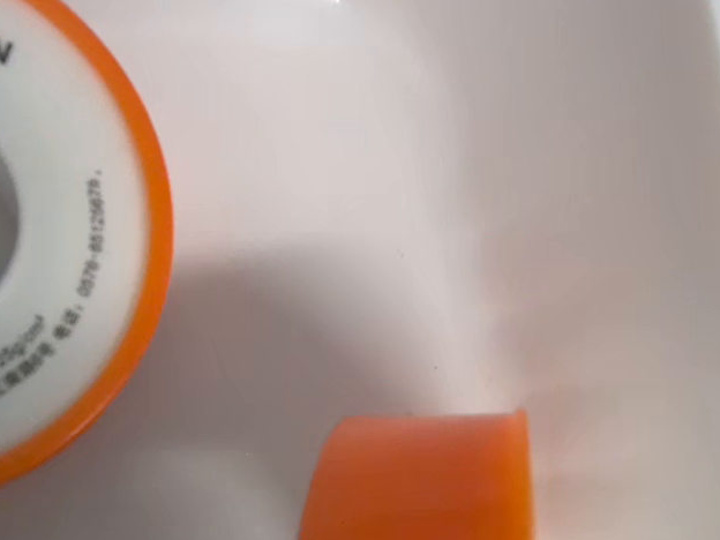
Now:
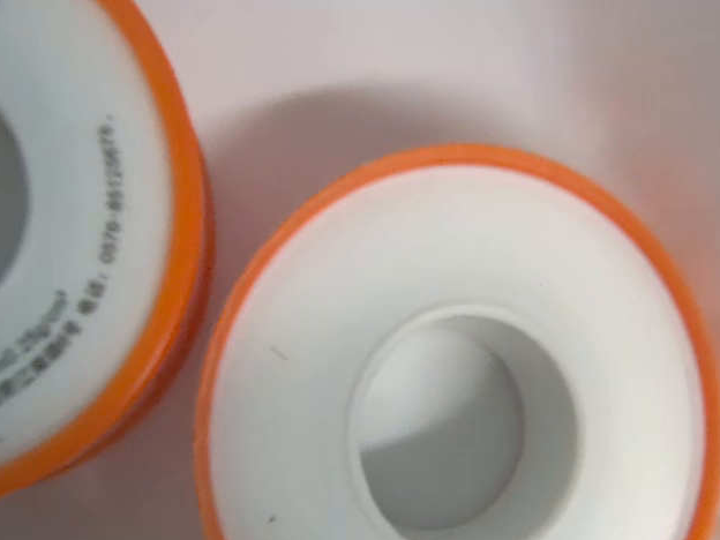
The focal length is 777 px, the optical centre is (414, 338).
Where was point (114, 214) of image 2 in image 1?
[94, 254]
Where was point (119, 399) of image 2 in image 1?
[81, 415]
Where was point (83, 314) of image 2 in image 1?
[57, 338]
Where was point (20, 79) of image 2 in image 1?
[22, 127]
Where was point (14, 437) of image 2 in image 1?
out of view
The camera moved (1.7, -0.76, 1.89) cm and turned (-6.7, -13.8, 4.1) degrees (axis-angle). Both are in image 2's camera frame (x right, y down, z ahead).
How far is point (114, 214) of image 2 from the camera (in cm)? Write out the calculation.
Match in image 1: (94, 254)
Lens distortion: small
Corrected for the turn = (94, 254) rotated by (6.7, 13.8, -4.1) degrees = (285, 185)
Disparity in x = 285 - 114 = 171 px
Pixels from centre = 285 - 414 = -129 px
Depth = (focal length * move right - pixels from centre * move ahead) / disparity = (777 * 1.7 - (-129) * 1.89) / 171 = (1320.9 - (-243.81)) / 171 = 1564.71 / 171 = 9.2 cm
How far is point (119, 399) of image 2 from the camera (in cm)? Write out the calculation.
Match in image 1: (81, 415)
Lens distortion: small
Corrected for the turn = (81, 415) rotated by (6.7, 13.8, -4.1) degrees = (289, 337)
Disparity in x = 289 - 119 = 170 px
Pixels from centre = 289 - 414 = -125 px
Depth = (focal length * move right - pixels from centre * move ahead) / disparity = (777 * 1.7 - (-125) * 1.89) / 170 = (1320.9 - (-236.25)) / 170 = 1557.15 / 170 = 9.2 cm
